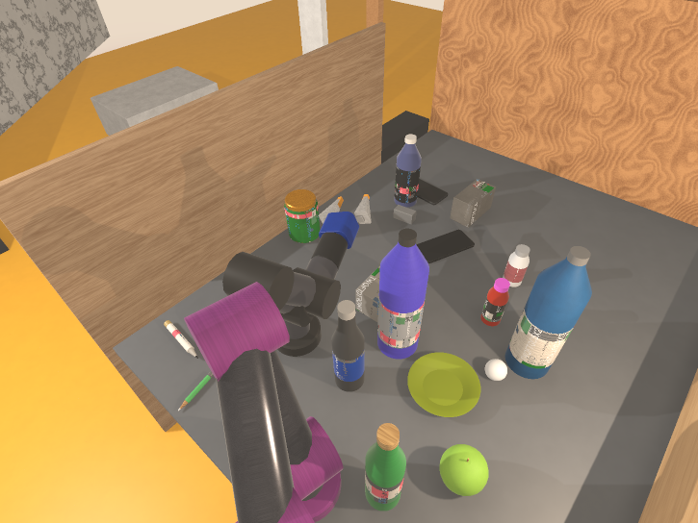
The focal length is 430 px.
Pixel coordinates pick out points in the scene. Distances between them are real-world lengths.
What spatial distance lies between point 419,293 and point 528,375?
0.989 ft

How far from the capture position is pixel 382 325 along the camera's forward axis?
2.824 feet

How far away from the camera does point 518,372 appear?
0.87 metres

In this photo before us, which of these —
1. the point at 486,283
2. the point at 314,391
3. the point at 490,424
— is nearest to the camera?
the point at 490,424

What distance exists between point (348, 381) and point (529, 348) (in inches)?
13.70

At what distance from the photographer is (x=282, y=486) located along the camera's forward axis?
51.5 cm

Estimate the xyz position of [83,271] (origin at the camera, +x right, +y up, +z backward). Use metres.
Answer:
(-0.661, -0.025, -1.079)

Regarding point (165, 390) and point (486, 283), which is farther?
point (486, 283)

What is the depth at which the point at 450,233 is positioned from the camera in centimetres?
117.8

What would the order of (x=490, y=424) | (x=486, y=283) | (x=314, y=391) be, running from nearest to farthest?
(x=490, y=424) → (x=314, y=391) → (x=486, y=283)

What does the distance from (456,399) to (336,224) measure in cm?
43.1

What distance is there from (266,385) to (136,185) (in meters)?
0.77

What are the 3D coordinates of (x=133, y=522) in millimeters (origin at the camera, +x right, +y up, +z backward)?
(-706, -856, -1407)

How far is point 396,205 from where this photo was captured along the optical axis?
4.210 ft

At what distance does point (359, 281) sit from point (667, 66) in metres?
0.89

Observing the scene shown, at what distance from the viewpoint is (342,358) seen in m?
0.78

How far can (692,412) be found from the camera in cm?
75.2

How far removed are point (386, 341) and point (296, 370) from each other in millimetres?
197

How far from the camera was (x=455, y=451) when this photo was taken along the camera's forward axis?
27.92 inches

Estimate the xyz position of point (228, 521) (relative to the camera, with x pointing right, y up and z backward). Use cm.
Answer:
(-39.2, -84.9, -140.3)

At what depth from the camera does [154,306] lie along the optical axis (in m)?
1.30

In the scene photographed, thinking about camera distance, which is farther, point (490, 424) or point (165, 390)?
point (165, 390)
